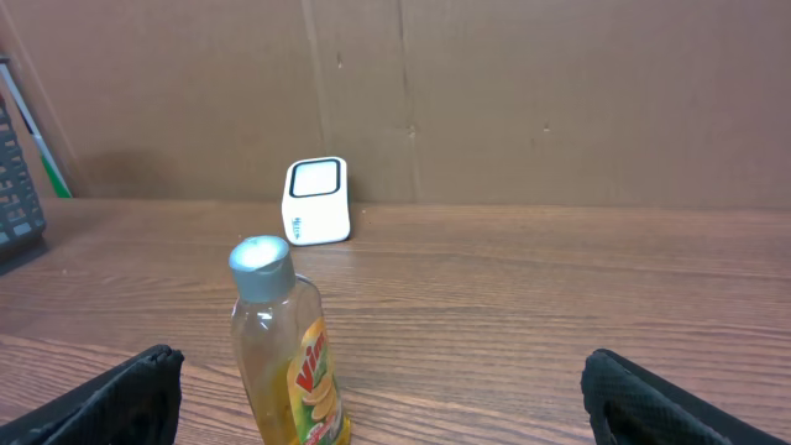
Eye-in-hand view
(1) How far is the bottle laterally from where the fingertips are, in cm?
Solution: left 6.0
